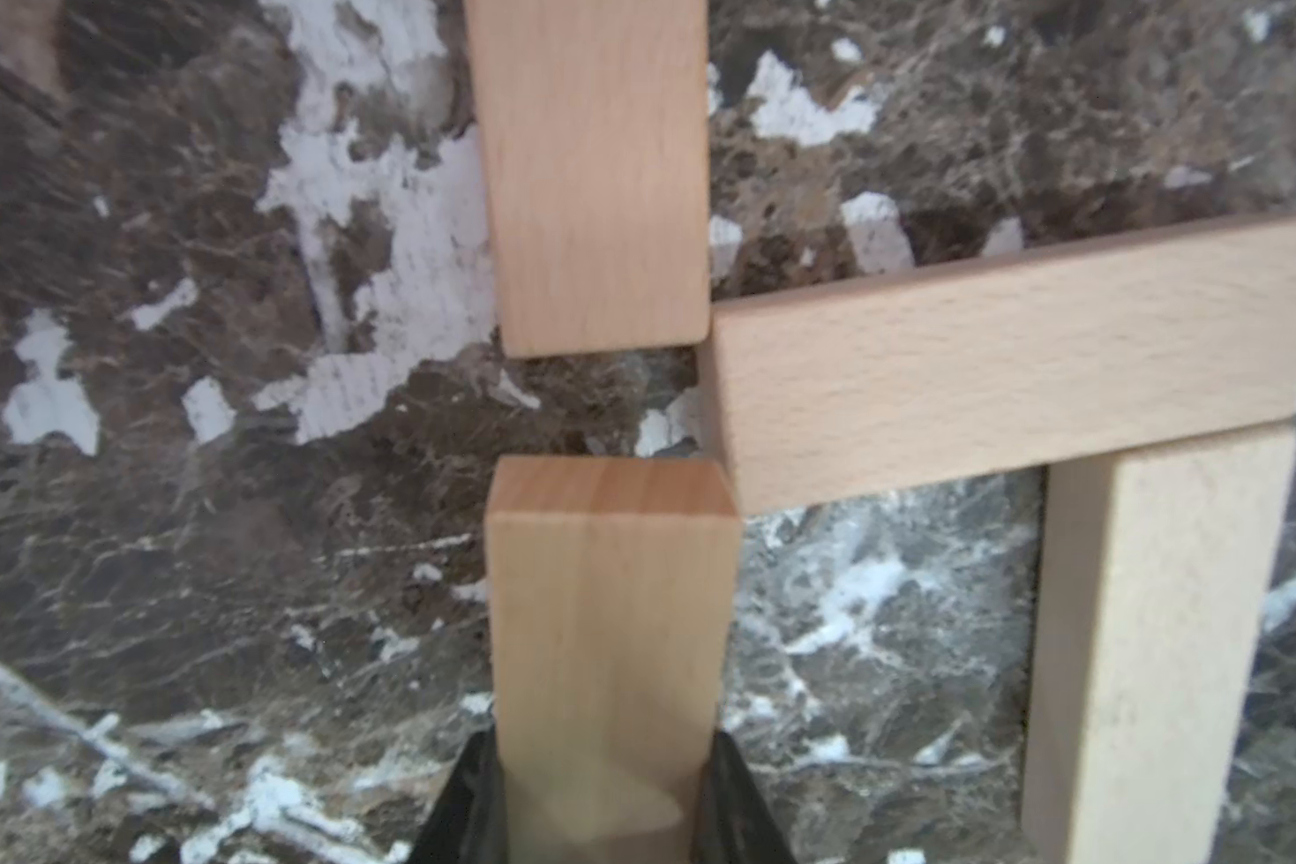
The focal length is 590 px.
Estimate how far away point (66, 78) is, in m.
0.08
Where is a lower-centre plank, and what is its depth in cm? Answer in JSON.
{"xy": [610, 537], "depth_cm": 6.9}
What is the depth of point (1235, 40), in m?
0.09
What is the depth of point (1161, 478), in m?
0.09
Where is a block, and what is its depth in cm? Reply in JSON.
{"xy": [1163, 520], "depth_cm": 9.3}
